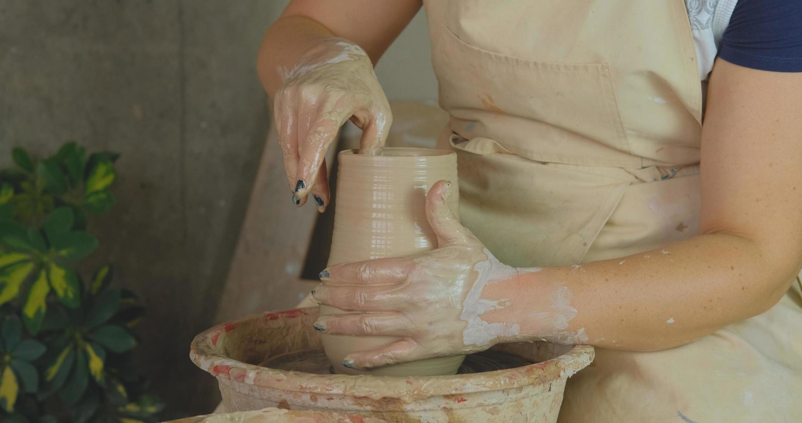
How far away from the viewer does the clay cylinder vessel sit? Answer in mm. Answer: The camera depth at the clay cylinder vessel is 1011 millimetres.
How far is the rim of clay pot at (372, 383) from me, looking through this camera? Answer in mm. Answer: The rim of clay pot at (372, 383) appears at a camera distance of 885 millimetres.
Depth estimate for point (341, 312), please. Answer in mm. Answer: The distance between the lens and point (341, 312) is 996 millimetres.
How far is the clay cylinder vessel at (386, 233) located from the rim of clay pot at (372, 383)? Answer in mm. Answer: The 3D distance between the clay cylinder vessel at (386, 233) and the rim of clay pot at (372, 383) comes to 176 millimetres.
